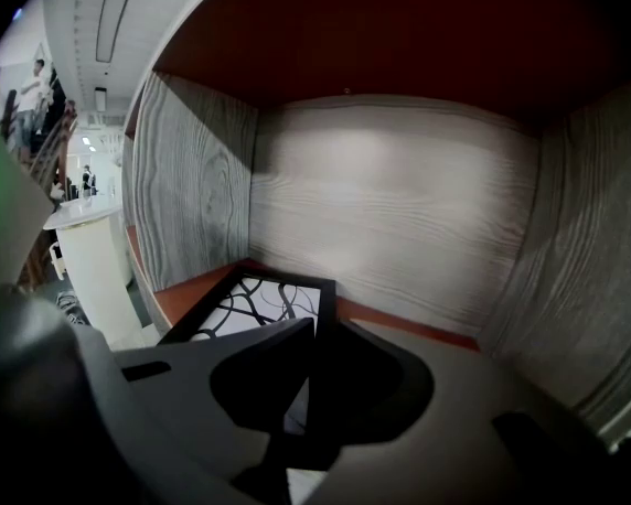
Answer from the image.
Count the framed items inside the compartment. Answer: one
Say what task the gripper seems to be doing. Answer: placing or picking up a framed picture
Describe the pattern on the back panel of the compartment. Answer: wavy wood grain
Okay, the point at 194,160 versus the point at 222,153: which one's closer to the camera? Answer: the point at 194,160
what is distance of the point at 198,262 to the camera
Answer in m. Answer: 0.17 meters
